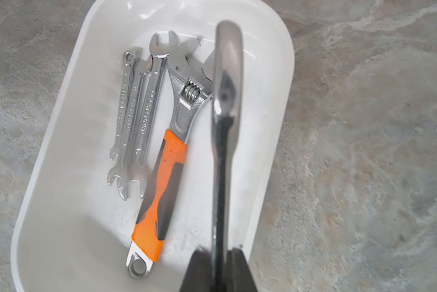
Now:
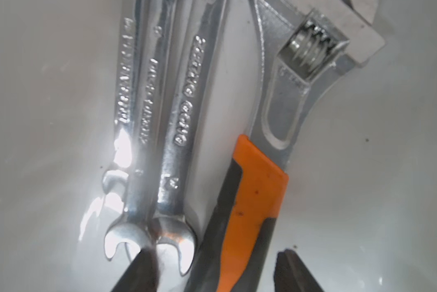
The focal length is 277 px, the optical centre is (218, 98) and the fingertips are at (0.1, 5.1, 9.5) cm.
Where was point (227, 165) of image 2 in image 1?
[161, 141]
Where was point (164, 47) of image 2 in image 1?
[138, 95]
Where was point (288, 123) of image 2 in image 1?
[185, 122]
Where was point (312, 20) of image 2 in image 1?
[193, 81]
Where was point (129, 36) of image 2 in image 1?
[124, 91]
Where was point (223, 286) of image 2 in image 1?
[156, 196]
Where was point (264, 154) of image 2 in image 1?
[175, 135]
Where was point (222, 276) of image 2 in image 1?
[156, 191]
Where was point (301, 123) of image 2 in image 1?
[190, 122]
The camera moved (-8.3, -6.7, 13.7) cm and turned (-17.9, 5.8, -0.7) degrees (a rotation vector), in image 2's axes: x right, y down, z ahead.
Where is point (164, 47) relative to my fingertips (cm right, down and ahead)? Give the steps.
In image 1: (138, 95)
Lens distortion: small
With the camera's turn undone = (138, 95) rotated by (17.9, -5.8, 0.7) degrees = (101, 2)
Parallax in x = 101 - 164 = -63 px
Pixels from centre = 101 - 218 = -117 px
Depth = (focal length * move right - pixels from centre * move ahead) / parallax = (277 * (-8.3) - (-117) * 13.7) / (-63) = (-2299.1 - (-1602.9)) / (-63) = -696.2 / (-63) = 11.1 cm
Right of the camera: about -2.1 cm
Down from the camera: about -1.9 cm
From the fingertips = (right, down, depth) - fingertips = (-2.1, -1.9, 11.1) - (0.1, 5.1, 9.5) = (-2.2, -7.0, 1.6) cm
Is that point where the fingertips would close? no
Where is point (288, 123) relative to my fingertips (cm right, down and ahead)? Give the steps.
In image 1: (185, 122)
Lens distortion: small
With the camera's turn undone = (185, 122) rotated by (17.9, -5.8, 0.7) degrees = (155, 33)
Parallax in x = 155 - 288 = -133 px
Pixels from centre = 155 - 218 = -63 px
Depth = (focal length * move right - pixels from centre * move ahead) / parallax = (277 * (-8.3) - (-63) * 13.7) / (-133) = (-2299.1 - (-863.1)) / (-133) = -1436 / (-133) = 10.8 cm
Right of the camera = (x - centre x) * depth / focal length = (288 - 218) * 10.8 / 277 = 2.7 cm
Down from the camera = (y - centre y) * depth / focal length = (123 - 98) * 10.8 / 277 = 1.0 cm
From the fingertips = (right, down, depth) - fingertips = (2.7, 1.0, 10.8) - (0.1, 5.1, 9.5) = (2.6, -4.1, 1.3) cm
Is that point where the fingertips would close? no
